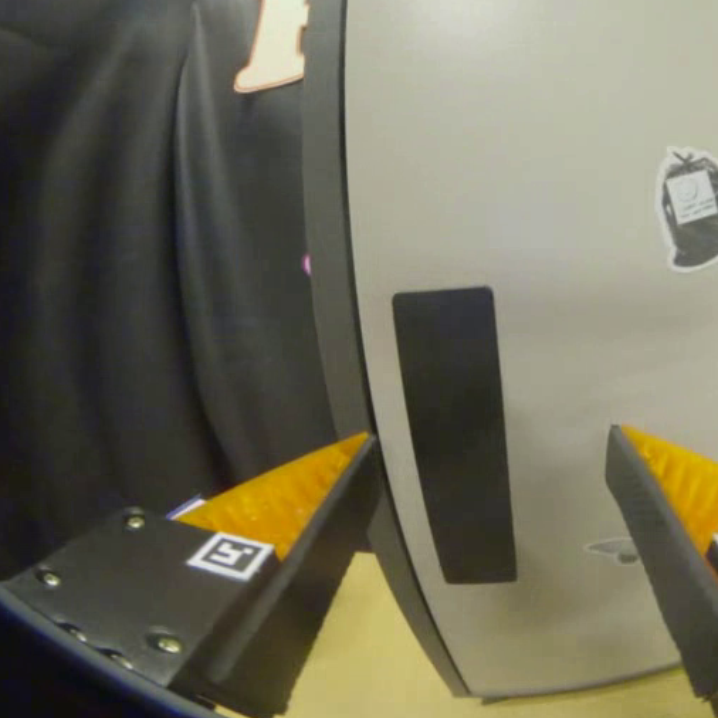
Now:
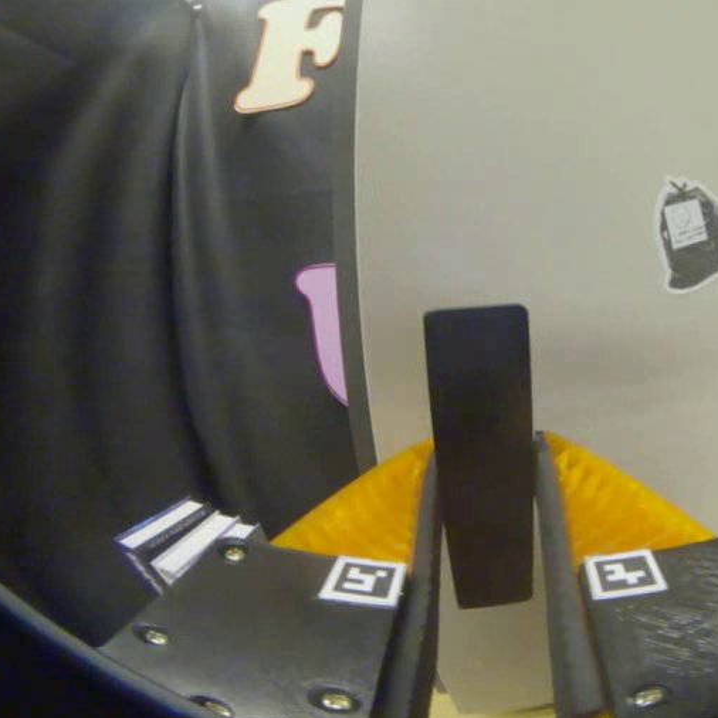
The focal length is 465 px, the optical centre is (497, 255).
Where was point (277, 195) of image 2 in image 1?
[282, 177]
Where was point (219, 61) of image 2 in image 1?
[217, 42]
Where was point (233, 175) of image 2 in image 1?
[236, 157]
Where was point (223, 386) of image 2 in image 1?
[235, 377]
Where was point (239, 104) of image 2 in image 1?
[238, 84]
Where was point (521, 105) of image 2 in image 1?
[535, 57]
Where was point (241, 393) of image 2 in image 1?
[254, 384]
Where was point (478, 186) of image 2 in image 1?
[486, 155]
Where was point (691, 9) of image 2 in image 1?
out of view
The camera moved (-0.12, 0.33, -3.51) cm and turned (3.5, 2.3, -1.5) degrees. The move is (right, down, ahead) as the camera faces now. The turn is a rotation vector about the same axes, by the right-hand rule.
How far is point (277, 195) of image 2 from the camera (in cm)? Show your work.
Match in image 1: (282, 177)
Lens distortion: too large to triangulate
Depth by eye ≈ 68.8 cm
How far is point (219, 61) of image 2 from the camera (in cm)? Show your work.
Match in image 1: (217, 42)
Lens distortion: too large to triangulate
Depth by eye ≈ 72.2 cm
